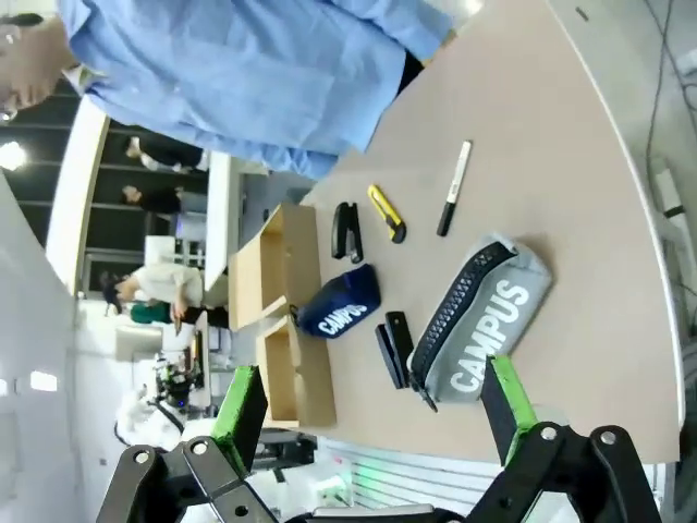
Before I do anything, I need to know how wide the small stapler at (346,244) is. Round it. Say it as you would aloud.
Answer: Five centimetres.
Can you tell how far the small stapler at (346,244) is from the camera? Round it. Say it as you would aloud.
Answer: Seventy-seven centimetres.
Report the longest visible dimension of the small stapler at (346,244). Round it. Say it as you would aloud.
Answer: Ten centimetres.
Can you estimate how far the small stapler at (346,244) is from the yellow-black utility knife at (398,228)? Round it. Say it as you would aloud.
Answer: Sixteen centimetres.
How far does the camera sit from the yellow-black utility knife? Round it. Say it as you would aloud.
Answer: Sixty-three centimetres.
